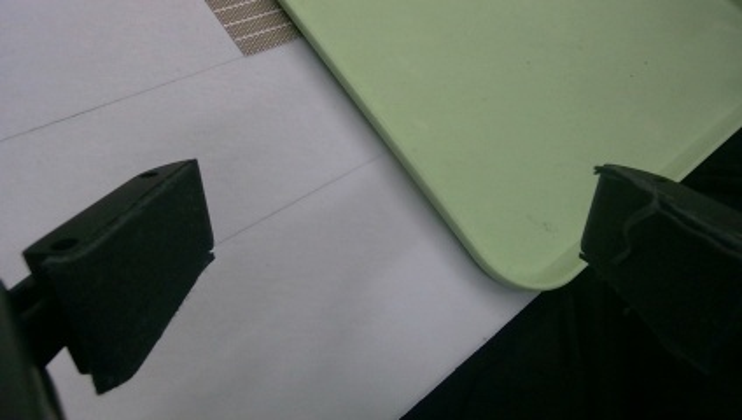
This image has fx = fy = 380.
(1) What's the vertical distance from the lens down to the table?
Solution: 0.171 meters.
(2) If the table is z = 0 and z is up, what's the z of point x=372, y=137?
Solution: 0.000 meters.
